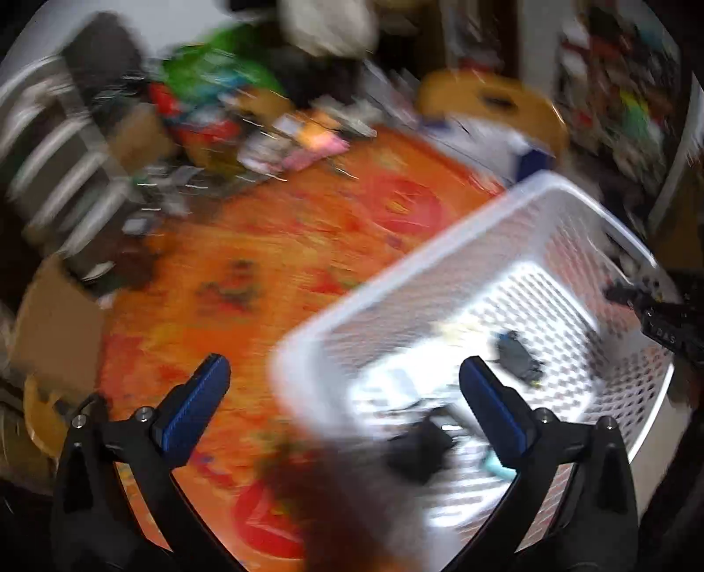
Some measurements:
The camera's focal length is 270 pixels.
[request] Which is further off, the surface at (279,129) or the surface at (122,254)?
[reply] The surface at (279,129), it's more distant.
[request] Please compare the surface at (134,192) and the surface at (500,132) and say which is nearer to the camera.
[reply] The surface at (134,192) is in front.
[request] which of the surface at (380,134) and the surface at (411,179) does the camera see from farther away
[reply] The surface at (380,134) is farther.
